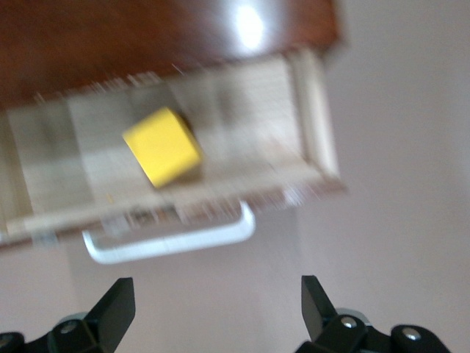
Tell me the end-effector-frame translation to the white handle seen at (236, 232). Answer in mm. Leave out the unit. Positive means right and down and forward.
(12, 48, 247)
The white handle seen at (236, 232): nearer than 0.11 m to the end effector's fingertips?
no
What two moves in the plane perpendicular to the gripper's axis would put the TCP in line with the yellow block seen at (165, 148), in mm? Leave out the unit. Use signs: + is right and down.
(-53, -74)
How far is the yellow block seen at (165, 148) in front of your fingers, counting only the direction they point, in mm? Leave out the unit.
103
